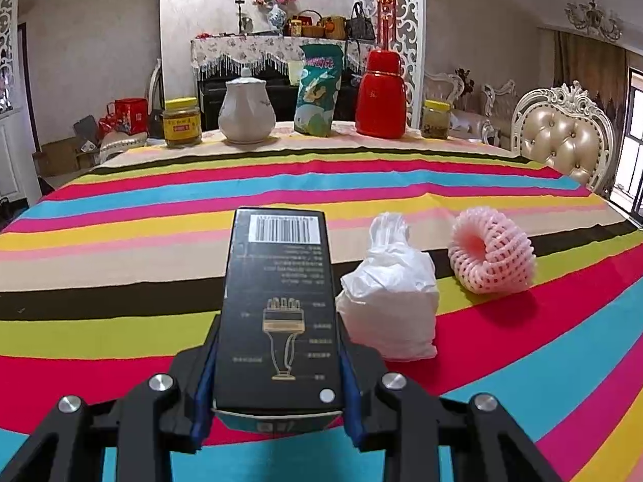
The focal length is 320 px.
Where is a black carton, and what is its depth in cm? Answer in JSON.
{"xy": [277, 376], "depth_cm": 8.7}
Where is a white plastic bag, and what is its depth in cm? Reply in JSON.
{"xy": [387, 300], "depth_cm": 16.9}
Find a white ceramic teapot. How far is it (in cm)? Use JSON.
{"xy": [246, 118], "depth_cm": 61.9}
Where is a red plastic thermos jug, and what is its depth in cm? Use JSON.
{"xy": [382, 93], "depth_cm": 70.2}
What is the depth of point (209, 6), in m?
2.005
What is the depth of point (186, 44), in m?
2.114
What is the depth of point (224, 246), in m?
0.316
